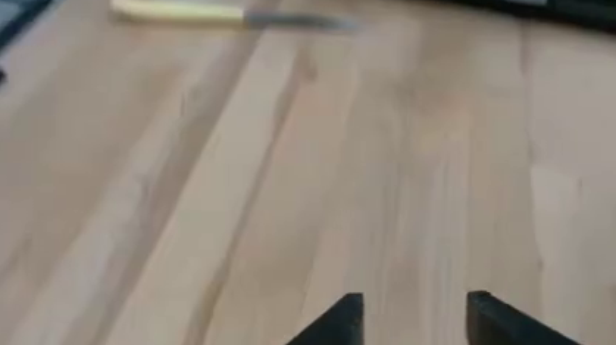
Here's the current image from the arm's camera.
Input: Side of the cream-yellow-handled knife at (138,8) with respect to the end effector: left or right?
Output: Pretty sure it's left.
